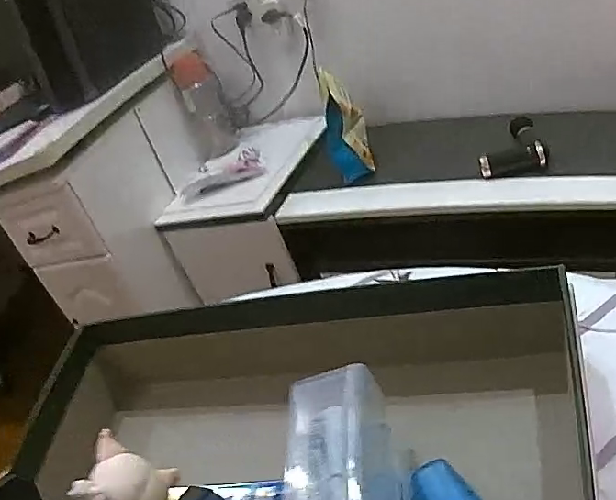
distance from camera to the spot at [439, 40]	1141mm
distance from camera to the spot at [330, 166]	1206mm
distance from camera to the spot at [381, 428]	206mm
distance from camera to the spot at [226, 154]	1360mm
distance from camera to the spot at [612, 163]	896mm
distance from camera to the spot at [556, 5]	991mm
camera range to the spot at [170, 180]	1287mm
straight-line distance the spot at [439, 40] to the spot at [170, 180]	665mm
